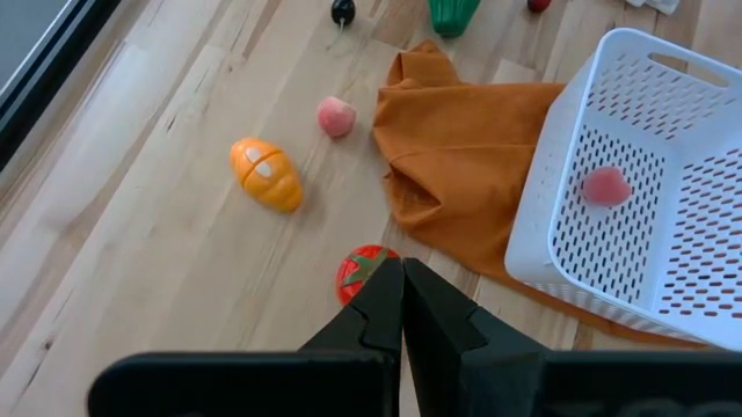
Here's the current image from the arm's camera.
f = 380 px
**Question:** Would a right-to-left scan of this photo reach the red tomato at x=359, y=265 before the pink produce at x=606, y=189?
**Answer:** no

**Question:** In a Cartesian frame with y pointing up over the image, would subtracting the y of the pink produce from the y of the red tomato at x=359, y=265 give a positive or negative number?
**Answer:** negative

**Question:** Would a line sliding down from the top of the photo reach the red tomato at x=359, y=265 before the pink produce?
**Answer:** no

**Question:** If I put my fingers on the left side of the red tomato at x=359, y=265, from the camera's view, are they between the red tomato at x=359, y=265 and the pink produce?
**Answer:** no

